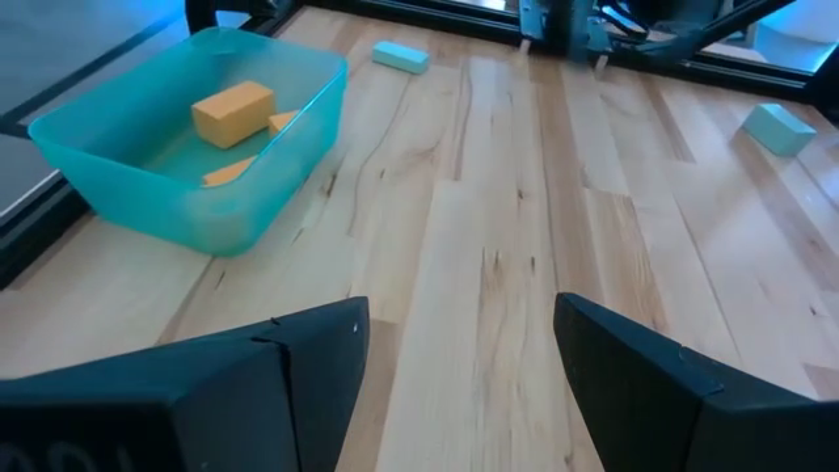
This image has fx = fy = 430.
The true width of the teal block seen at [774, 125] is 0.043 m.
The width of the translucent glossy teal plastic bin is 0.195 m.
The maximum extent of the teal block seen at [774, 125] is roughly 0.066 m.
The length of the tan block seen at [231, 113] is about 0.066 m.
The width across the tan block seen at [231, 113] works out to 0.040 m.
